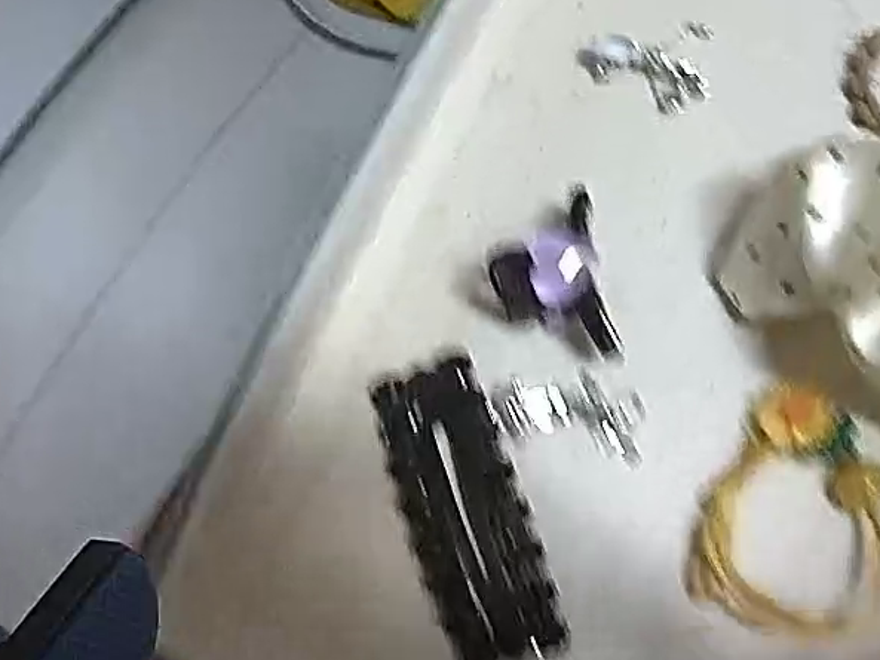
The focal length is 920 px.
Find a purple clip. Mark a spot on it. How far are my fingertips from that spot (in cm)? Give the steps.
Where the fingertips would meet: pixel (532, 527), depth ≈ 13.1 cm
Purple clip: pixel (543, 281), depth ≈ 21.4 cm
Forward = object depth − fingertip depth = 21.4 − 13.1 = 8.3 cm
Right of the fingertips ≈ 0.2 cm
Down from the fingertips ≈ -3.7 cm
Total distance = √(forward² + right² + down²) = √(8.3² + 0.2² + (-3.7)²) = 9.1 cm
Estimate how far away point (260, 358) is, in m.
0.205
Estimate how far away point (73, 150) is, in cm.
91.8
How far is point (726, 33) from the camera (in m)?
0.264
